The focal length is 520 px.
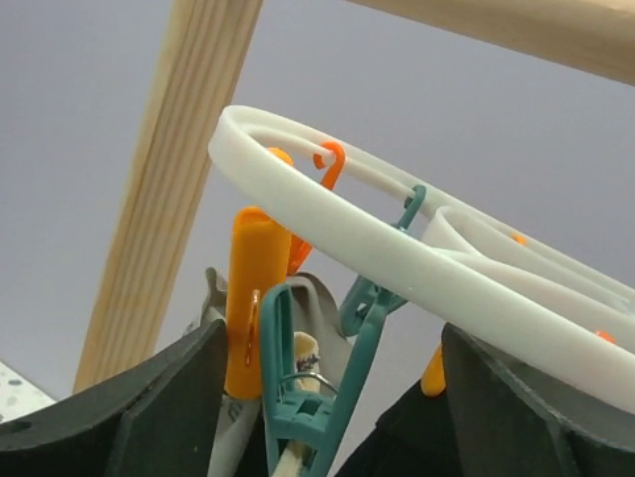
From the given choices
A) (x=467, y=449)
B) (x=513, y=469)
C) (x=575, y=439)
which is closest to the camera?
(x=575, y=439)

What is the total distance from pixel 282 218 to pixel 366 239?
20 mm

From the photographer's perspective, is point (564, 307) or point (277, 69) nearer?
point (564, 307)

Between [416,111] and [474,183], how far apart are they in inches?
3.25

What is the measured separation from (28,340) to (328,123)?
0.512 m

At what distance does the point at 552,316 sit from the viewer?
10.5cm

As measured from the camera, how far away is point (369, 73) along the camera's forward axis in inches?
18.83

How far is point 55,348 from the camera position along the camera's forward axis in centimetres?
68.3

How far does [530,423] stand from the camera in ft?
0.259

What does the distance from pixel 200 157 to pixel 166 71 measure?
5.5 centimetres

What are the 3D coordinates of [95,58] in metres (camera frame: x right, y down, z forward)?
(-0.248, -0.200, 0.598)

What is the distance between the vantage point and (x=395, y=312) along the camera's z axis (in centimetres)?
49.2

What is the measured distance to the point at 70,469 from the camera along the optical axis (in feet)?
0.205

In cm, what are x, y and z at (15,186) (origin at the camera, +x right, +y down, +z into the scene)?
(-38.5, -6.6, 67.5)

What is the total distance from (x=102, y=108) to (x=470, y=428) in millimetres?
594

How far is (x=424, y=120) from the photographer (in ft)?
1.518

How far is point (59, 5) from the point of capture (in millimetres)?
609

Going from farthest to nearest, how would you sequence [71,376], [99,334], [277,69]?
[71,376] > [277,69] > [99,334]

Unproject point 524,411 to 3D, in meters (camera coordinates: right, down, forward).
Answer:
(0.034, 0.028, 0.082)

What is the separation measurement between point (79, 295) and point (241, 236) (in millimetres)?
586

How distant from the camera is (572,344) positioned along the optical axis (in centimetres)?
10.2

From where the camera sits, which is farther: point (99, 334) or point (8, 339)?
point (8, 339)

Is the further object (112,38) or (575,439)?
(112,38)
